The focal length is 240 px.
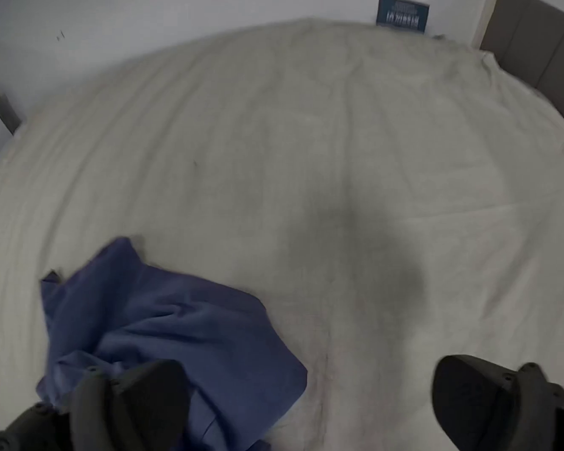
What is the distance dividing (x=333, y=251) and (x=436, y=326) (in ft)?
0.350

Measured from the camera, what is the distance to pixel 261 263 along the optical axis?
0.198 m

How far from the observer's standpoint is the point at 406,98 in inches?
11.55

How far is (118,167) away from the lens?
0.285 meters

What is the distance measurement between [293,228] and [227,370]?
0.126 meters

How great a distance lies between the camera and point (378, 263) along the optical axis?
185mm

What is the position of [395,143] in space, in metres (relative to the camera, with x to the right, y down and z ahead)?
(0.127, -0.097, 0.248)

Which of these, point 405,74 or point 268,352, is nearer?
point 268,352

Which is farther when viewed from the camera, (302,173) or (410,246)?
(302,173)

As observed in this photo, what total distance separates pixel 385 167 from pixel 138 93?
500 mm

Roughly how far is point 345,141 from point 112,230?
280 mm

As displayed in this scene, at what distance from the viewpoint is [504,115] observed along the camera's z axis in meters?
0.267

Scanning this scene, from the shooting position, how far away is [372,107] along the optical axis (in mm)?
286

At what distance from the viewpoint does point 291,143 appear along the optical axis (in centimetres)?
26.3

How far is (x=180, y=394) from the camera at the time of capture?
0.249 ft

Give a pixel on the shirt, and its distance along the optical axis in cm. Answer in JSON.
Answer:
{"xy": [169, 335], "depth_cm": 16.5}

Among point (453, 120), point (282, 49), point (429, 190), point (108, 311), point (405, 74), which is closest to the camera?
point (108, 311)

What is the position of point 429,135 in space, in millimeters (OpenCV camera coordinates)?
(181, -118, 251)
